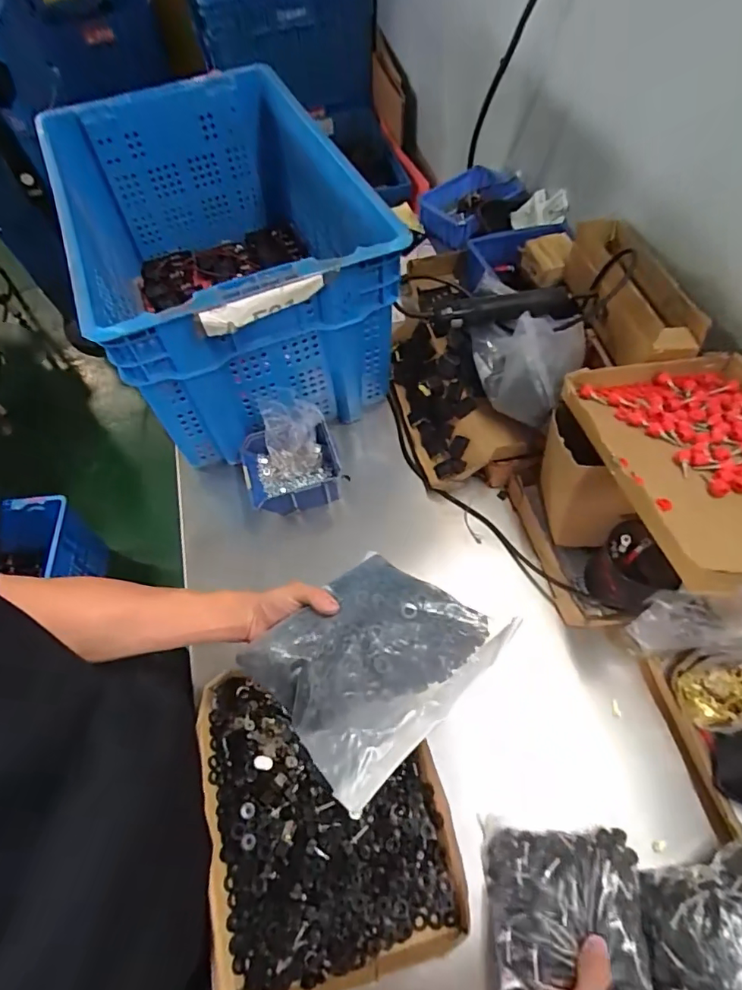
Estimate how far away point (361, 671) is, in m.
0.457
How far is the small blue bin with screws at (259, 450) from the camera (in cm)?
76.6
